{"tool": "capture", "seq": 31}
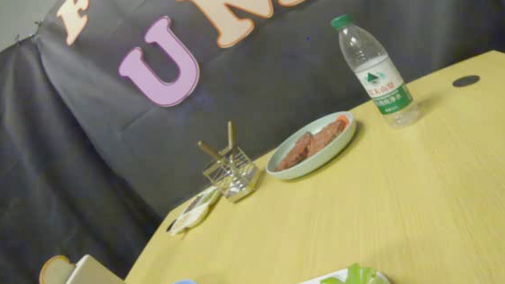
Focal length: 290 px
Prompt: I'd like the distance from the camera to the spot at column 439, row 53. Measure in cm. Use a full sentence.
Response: The range from the camera to the spot at column 439, row 53 is 63 centimeters.

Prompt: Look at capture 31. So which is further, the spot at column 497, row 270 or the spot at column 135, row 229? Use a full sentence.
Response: Given the spot at column 497, row 270 and the spot at column 135, row 229, the farther one from the lens is the spot at column 135, row 229.

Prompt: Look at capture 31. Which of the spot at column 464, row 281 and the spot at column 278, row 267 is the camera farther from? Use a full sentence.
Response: Of the two, the spot at column 464, row 281 and the spot at column 278, row 267, the farther is the spot at column 278, row 267.

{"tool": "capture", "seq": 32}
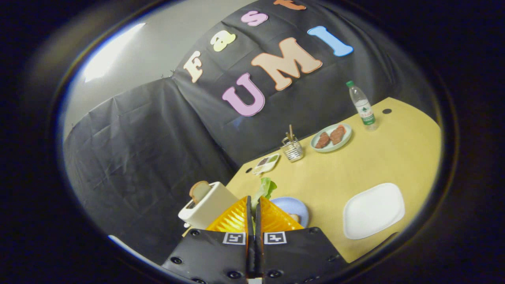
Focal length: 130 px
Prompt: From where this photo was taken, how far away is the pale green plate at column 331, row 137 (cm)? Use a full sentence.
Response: The pale green plate at column 331, row 137 appears at a camera distance of 52 centimeters.

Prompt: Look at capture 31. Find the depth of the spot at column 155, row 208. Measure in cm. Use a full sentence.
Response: The camera is separated from the spot at column 155, row 208 by 121 centimeters.

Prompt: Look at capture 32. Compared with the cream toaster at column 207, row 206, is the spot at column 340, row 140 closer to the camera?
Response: No

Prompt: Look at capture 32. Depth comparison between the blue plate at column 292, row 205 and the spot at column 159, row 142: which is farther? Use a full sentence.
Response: Comparing the spot at column 159, row 142 and the blue plate at column 292, row 205, the more distant object is the spot at column 159, row 142.

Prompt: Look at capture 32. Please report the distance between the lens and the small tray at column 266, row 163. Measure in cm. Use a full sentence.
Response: Along the camera's viewing axis, the small tray at column 266, row 163 is 73 centimeters out.

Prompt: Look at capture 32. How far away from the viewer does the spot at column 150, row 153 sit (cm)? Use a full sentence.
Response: From where the picture was taken, the spot at column 150, row 153 is about 72 centimeters away.

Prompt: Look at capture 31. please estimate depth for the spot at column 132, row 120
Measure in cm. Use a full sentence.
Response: Seen from the camera, the spot at column 132, row 120 lies at a depth of 107 centimeters.

